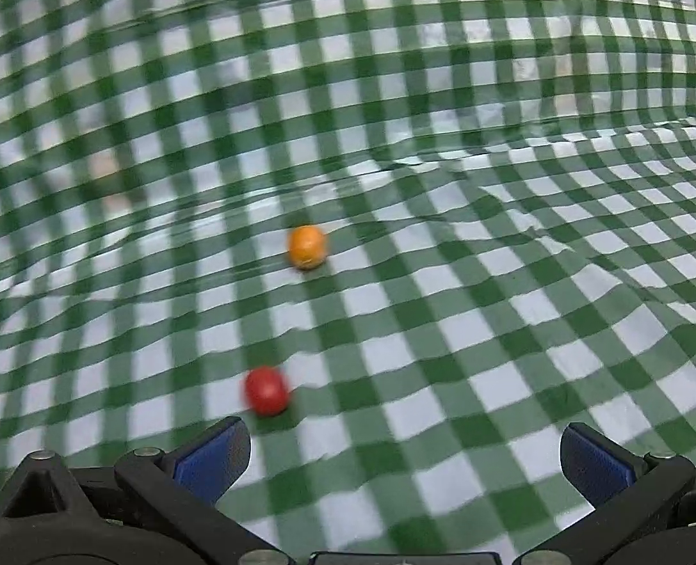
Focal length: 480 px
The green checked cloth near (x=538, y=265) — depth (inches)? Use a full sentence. The range from the camera to the green checked cloth near (x=538, y=265) is 14.9 in.
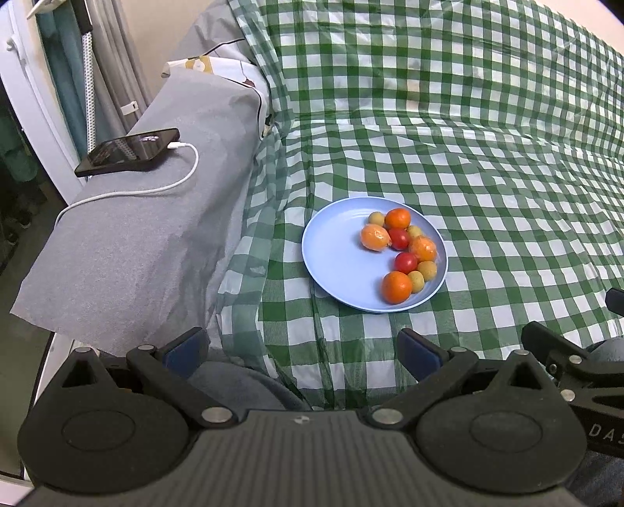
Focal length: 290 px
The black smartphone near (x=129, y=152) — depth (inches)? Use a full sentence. The range from the camera to the black smartphone near (x=129, y=152) is 11.8 in.
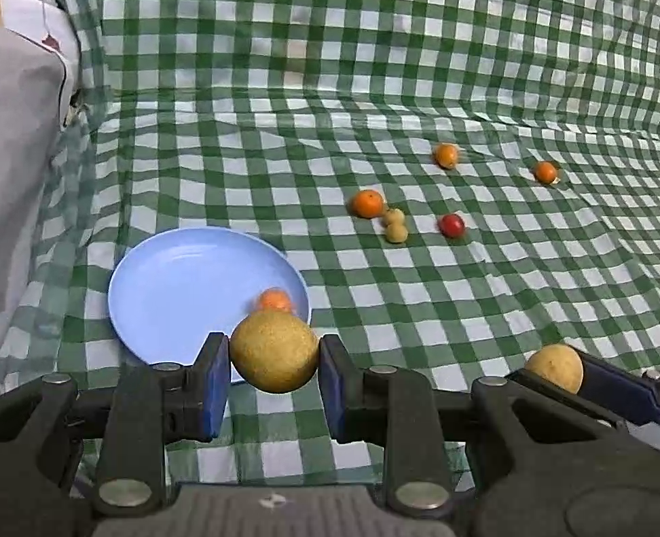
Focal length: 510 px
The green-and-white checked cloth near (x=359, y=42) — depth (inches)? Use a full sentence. The range from the camera to the green-and-white checked cloth near (x=359, y=42) is 31.6 in.
